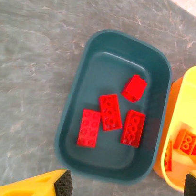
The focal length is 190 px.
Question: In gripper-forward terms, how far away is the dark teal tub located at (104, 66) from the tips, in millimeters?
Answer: Around 301 mm to go.

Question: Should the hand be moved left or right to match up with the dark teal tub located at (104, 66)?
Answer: I'm going with left.

